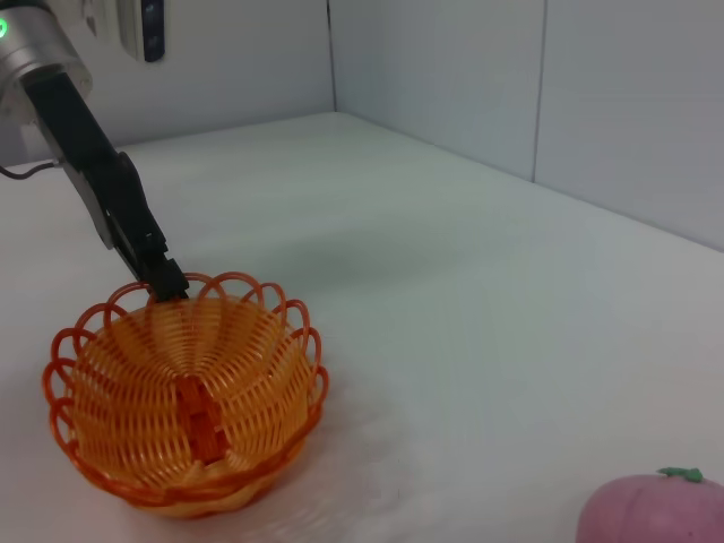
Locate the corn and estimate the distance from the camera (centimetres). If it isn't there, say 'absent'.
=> absent
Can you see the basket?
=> Yep
